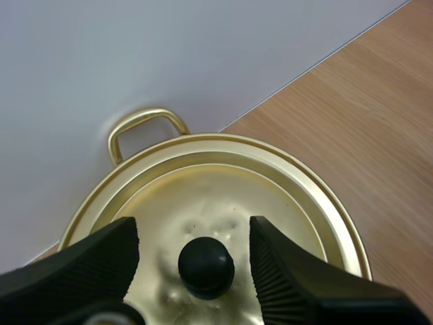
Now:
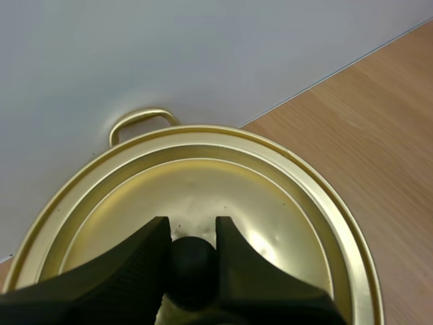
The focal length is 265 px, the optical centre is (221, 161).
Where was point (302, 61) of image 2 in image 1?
[303, 42]
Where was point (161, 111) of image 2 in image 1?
[160, 110]
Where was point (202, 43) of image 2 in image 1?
[200, 33]
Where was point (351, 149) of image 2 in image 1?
[358, 131]
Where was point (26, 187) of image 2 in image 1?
[24, 203]
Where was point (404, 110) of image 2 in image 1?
[411, 85]
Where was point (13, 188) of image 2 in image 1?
[11, 206]
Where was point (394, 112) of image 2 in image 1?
[400, 88]
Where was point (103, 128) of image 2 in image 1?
[100, 135]
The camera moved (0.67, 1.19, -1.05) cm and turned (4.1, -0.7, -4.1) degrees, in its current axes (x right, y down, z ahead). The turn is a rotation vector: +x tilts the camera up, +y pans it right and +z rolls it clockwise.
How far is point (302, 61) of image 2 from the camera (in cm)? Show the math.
Same point in image 1: (303, 42)
Lens distortion: small
With the camera's turn undone = (303, 42) rotated by (-4.1, 0.7, 4.1) degrees = (312, 70)
Shift in x = 312 - 302 = 10 px
Pixels from centre = 312 - 221 = 91 px
Depth = (focal length * move right - pixels from centre * move ahead) / shift = (265 * 0.67 - 91 * (-1.05)) / 10 = (177.55 - (-95.55)) / 10 = 273.1 / 10 = 27.3 cm
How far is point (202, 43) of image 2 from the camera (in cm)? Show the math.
Same point in image 1: (200, 33)
Lens distortion: small
With the camera's turn undone = (200, 33) rotated by (-4.1, 0.7, 4.1) degrees = (212, 55)
Shift in y = 55 - 43 = 12 px
Pixels from centre = 55 - 161 = -106 px
Depth = (focal length * move down - pixels from centre * move ahead) / shift = (265 * 1.19 - (-106) * (-1.05)) / 12 = (315.35 - 111.3) / 12 = 204.05 / 12 = 17.0 cm
